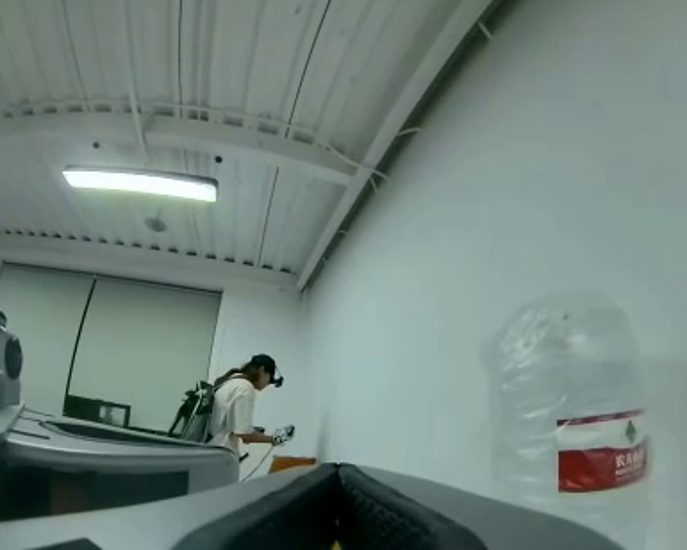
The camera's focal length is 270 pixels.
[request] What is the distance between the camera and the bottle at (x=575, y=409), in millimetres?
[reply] 258mm.
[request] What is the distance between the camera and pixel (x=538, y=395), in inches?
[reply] 12.1in.
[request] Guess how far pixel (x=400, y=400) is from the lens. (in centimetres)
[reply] 109.6cm.
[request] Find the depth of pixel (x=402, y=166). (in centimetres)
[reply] 167.6cm.
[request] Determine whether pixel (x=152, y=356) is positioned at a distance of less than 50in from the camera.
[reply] Nope.
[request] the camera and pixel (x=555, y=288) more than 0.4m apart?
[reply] Yep.
